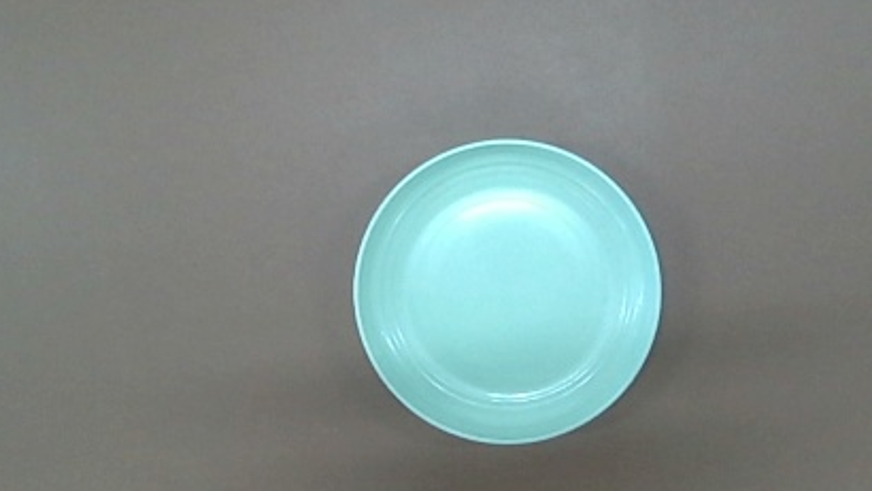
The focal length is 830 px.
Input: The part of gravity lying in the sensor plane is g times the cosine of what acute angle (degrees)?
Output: 83°
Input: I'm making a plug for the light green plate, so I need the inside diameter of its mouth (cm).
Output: 18.2 cm
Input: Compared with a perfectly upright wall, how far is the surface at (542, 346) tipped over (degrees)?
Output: 89°
